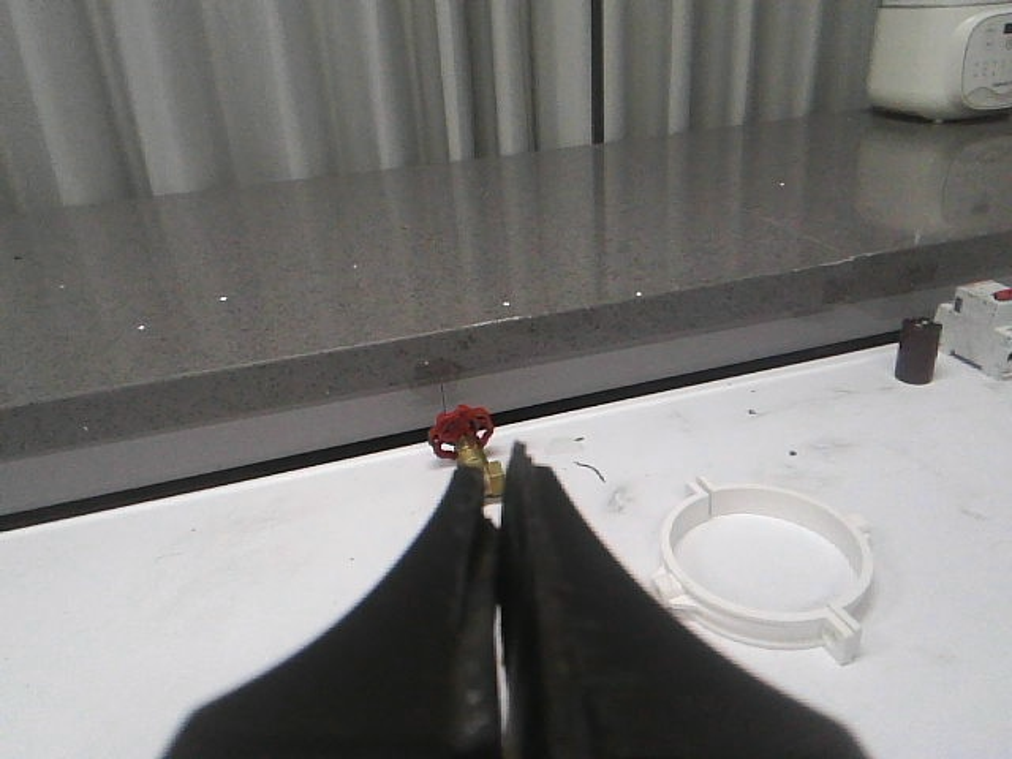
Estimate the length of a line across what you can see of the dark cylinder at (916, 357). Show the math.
Real size ≈ 5.8 cm
Edge pixels: (912, 384), (922, 318)
Size in the image = √((922 − 912)² + (384 − 318)²) = 67 px
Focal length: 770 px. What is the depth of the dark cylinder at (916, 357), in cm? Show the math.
Distance = focal length × real size ÷ size in the image = 770 × 5.8 ÷ 67 = 66.7 cm
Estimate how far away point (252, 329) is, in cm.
63.6
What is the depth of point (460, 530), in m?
0.100
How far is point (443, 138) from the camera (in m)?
1.246
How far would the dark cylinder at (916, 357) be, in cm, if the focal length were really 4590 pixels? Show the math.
Distance = focal length × real size ÷ size in the image = 4590 × 5.8 ÷ 67 = 397.3 cm
